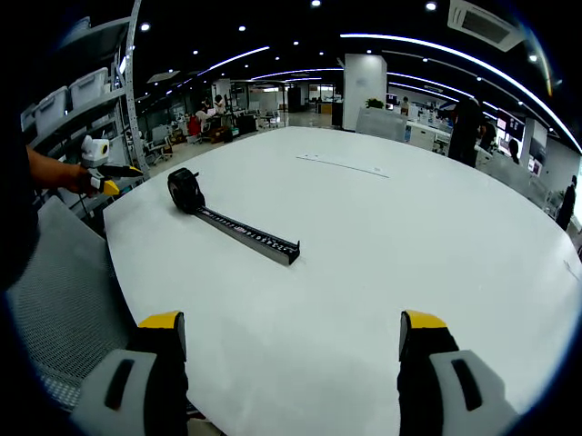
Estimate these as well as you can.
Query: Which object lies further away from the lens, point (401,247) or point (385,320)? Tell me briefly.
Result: As for point (401,247) and point (385,320), the farther away is point (401,247).
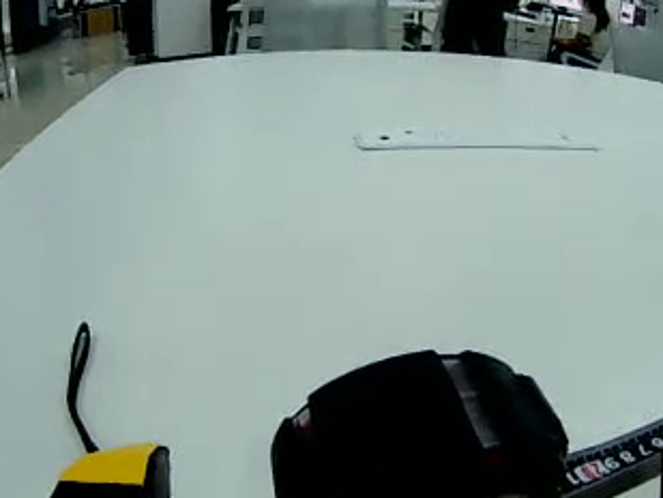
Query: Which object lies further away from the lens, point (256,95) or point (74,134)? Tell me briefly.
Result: As for point (256,95) and point (74,134), the farther away is point (256,95).
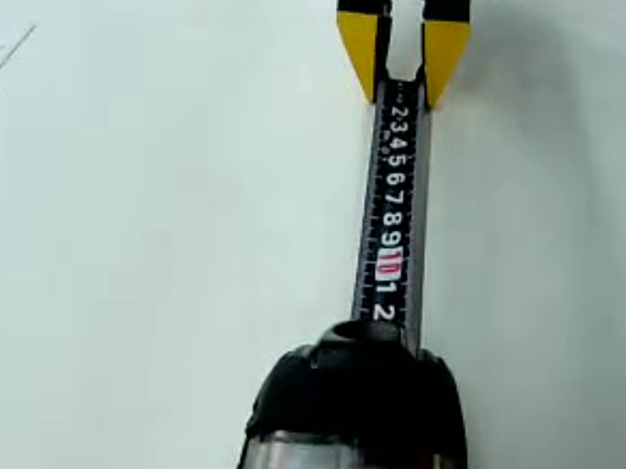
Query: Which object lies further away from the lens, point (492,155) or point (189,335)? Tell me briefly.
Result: As for point (492,155) and point (189,335), the farther away is point (492,155).
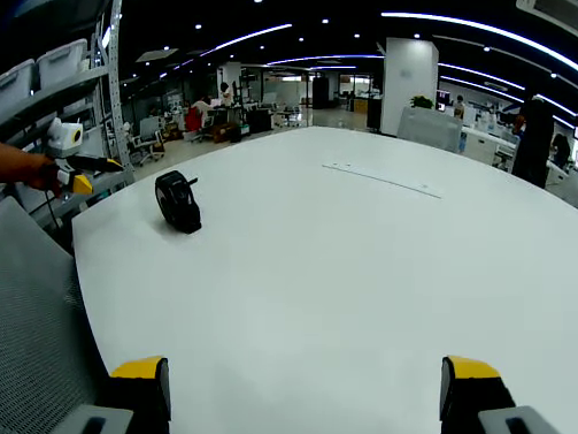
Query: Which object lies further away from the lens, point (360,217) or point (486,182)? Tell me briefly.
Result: As for point (360,217) and point (486,182), the farther away is point (486,182).
